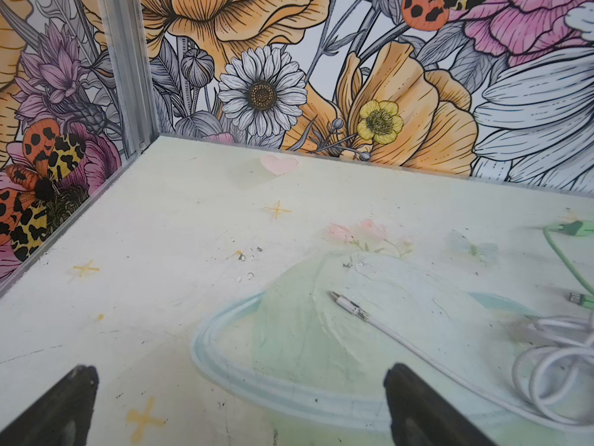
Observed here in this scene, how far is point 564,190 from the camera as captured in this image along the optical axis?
1.585ft

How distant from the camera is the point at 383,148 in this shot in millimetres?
465

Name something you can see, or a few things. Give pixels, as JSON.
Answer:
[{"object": "tangled white cable", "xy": [587, 362]}]

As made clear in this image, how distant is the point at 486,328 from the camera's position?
0.265 meters

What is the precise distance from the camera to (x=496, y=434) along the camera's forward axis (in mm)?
209

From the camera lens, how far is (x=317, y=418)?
19.3 centimetres

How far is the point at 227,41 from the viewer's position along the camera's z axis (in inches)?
15.40

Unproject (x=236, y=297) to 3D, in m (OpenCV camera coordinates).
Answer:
(-0.052, 0.057, 0.244)

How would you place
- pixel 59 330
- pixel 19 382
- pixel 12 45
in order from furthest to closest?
pixel 12 45, pixel 59 330, pixel 19 382

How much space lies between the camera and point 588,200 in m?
0.428

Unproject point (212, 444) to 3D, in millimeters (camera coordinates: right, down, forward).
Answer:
(-50, 119, 170)

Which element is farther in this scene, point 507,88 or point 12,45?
point 507,88

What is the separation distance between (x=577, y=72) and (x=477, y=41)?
11.2cm

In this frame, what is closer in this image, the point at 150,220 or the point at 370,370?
the point at 370,370

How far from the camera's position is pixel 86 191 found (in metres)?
0.361

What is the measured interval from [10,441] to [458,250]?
34.6 centimetres

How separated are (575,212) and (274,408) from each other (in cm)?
40.6

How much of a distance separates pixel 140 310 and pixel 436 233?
29.5cm
